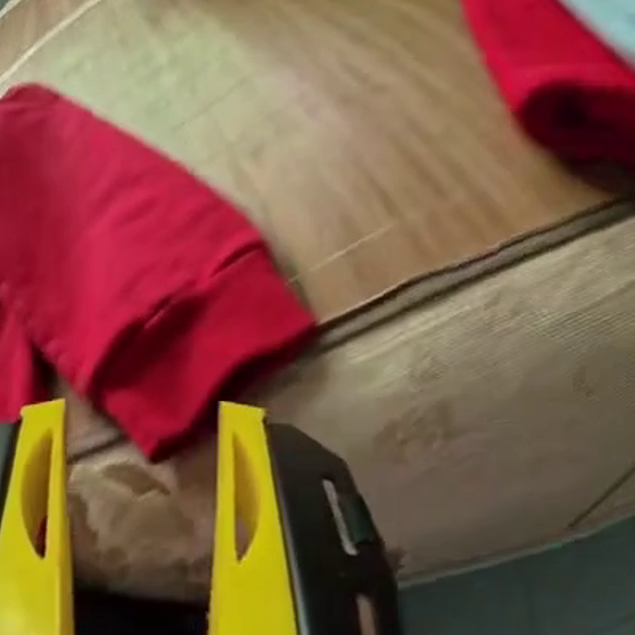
Q: what's the real distance point column 479, row 494 to point column 35, row 349
A) 7.4 inches B) 12.6 inches
A: B)
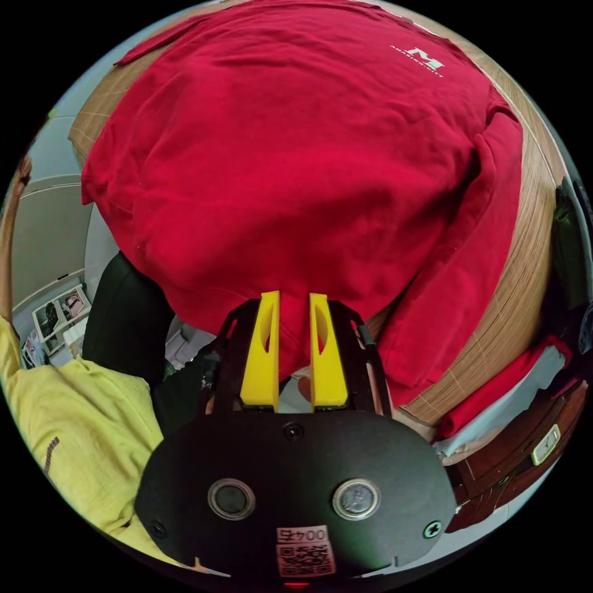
Q: what's the real distance point column 286, row 442 to point column 262, row 220
A) 4.9 inches B) 2.0 inches C) 3.1 inches D) 7.7 inches
A: A)
